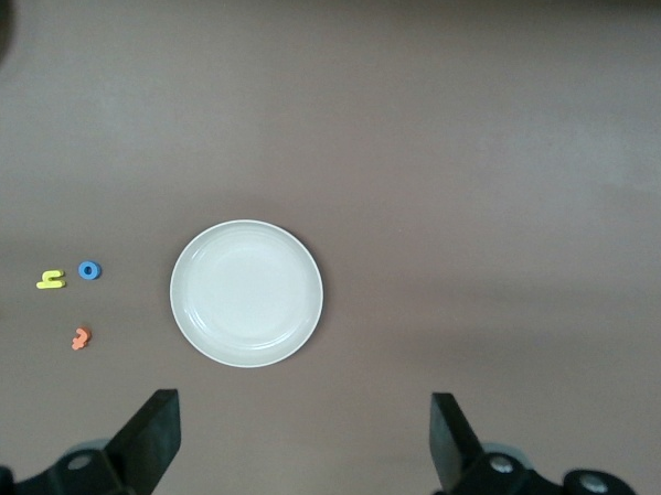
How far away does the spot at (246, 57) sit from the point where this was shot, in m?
The spot at (246, 57) sits about 0.537 m away.
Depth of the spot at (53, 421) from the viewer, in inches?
Around 24.0 in.
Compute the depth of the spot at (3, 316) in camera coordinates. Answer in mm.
About 587 mm.
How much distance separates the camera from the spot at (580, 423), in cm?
Depth: 60.8 cm.
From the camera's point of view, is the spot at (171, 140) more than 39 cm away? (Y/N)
Y
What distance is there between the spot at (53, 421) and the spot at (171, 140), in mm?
They're about 435 mm apart.
